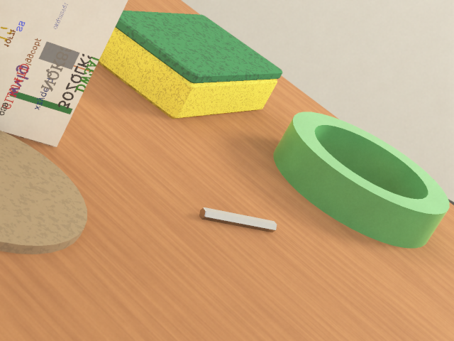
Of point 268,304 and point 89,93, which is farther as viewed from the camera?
point 89,93

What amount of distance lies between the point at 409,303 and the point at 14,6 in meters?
0.24

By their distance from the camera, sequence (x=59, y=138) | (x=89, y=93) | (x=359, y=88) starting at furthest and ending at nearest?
1. (x=359, y=88)
2. (x=89, y=93)
3. (x=59, y=138)

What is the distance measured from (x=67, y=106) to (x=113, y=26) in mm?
43

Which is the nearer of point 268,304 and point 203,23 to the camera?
point 268,304

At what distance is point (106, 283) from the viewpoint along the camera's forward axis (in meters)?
0.42

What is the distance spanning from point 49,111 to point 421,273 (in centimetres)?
22.5

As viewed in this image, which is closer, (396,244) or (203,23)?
(396,244)

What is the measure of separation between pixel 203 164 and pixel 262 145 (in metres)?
0.08

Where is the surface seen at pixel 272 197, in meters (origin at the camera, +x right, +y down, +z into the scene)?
(0.024, 0.014, 0.580)

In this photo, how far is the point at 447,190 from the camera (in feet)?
11.97

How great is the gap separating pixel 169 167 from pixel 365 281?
0.11 m

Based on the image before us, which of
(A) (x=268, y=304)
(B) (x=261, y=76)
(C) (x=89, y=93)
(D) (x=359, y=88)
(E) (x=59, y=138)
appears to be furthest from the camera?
(D) (x=359, y=88)

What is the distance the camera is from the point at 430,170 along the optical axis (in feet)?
11.94

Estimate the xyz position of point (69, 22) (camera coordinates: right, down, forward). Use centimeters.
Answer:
(-6.8, -6.4, 47.1)

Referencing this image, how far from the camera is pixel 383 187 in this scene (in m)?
0.67

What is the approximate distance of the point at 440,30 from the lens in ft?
11.46

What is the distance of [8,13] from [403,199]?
0.825ft

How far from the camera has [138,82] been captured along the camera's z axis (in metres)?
0.61

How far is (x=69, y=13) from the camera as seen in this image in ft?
1.54

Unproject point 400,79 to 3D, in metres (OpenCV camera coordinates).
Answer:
(0.569, -0.299, 3.563)

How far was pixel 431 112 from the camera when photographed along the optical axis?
3.58 meters

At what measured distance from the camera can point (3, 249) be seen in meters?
0.40
